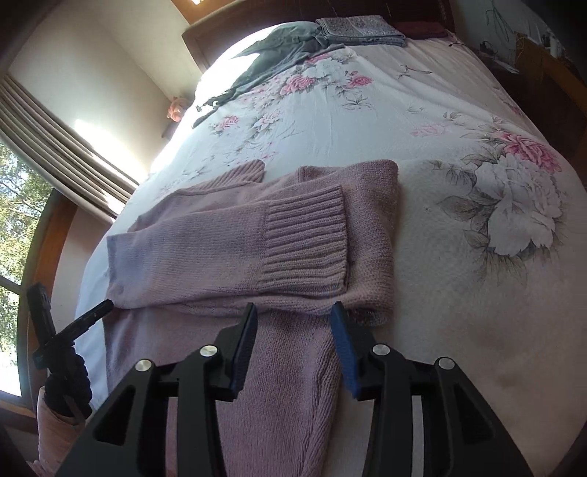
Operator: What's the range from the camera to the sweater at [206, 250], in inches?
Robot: roughly 9.2 inches
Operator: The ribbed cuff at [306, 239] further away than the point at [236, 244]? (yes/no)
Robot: no
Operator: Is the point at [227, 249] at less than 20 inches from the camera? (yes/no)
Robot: yes
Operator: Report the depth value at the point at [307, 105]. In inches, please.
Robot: roughly 23.1 inches
